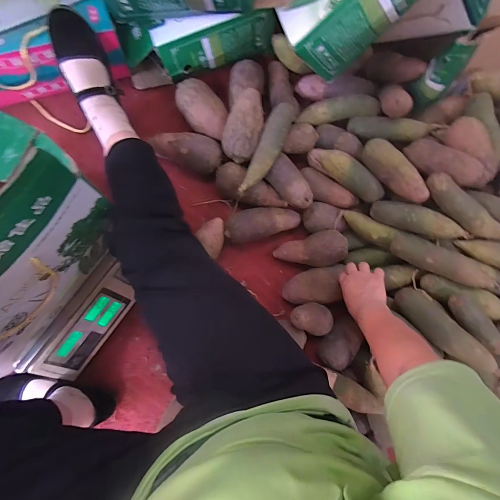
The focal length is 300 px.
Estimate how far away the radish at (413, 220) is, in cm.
65.8
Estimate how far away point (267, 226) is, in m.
0.682
